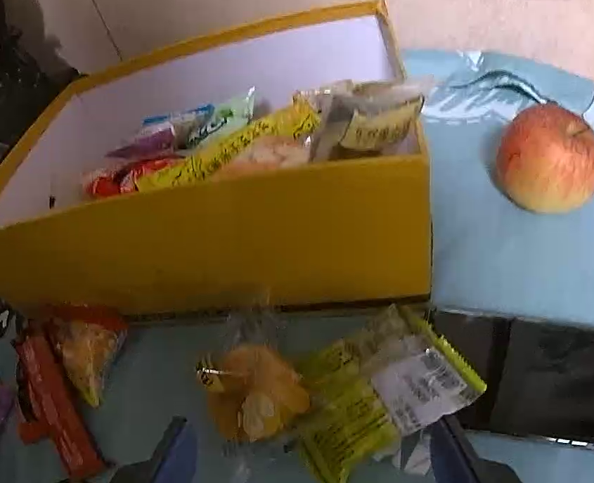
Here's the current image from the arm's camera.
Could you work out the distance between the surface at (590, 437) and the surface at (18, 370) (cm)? 38.7 centimeters
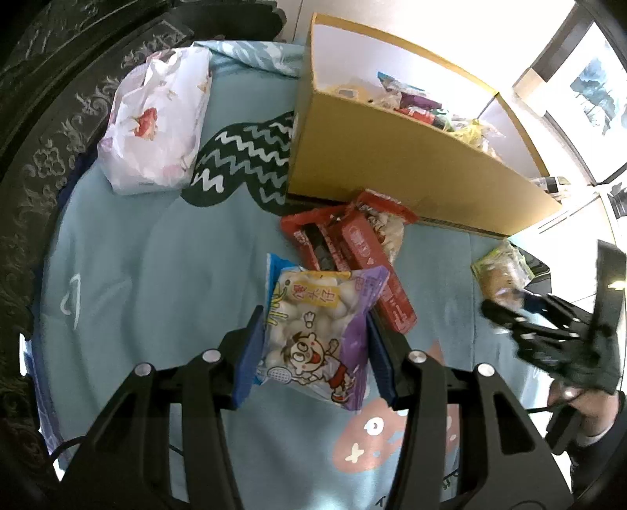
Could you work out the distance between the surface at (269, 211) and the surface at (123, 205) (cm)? 14.8 centimeters
